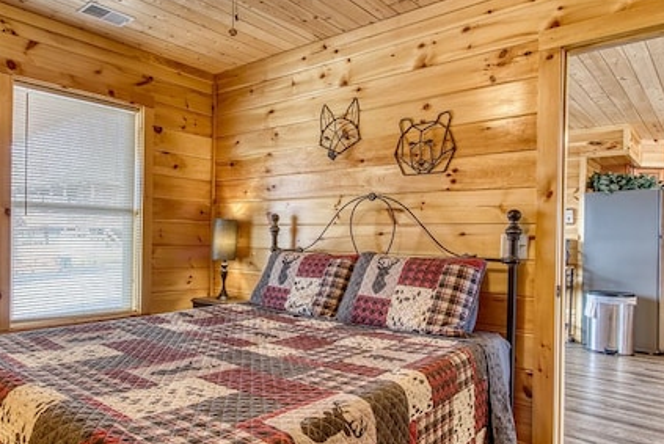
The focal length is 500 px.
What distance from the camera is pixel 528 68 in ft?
8.83

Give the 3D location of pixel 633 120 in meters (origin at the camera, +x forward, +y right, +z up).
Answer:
(5.79, 3.15, 1.07)

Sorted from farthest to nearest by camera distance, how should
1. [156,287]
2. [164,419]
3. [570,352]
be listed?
[570,352] > [156,287] > [164,419]

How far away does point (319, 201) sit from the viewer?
3.50 metres

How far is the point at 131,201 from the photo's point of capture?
3551mm

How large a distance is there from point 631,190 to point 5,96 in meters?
5.98

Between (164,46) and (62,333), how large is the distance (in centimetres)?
228

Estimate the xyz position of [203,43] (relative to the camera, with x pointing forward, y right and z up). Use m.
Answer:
(3.52, -0.92, 1.26)

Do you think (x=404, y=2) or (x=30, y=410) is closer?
(x=30, y=410)

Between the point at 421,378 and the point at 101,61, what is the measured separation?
9.68 feet

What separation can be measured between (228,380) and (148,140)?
8.34 feet

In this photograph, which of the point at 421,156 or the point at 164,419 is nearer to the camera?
the point at 164,419

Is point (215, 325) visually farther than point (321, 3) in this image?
No

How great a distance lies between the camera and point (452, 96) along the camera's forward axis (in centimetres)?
294

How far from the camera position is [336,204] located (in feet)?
11.2

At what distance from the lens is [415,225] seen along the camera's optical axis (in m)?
3.06

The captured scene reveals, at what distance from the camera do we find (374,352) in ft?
6.69

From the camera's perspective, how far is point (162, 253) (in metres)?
3.74

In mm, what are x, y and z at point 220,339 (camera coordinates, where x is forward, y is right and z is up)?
(2140, -488, -514)

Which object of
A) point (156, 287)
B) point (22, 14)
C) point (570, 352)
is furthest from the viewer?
point (570, 352)

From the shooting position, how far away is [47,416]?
4.02ft

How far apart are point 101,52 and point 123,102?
0.35 meters

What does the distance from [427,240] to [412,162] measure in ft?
1.57
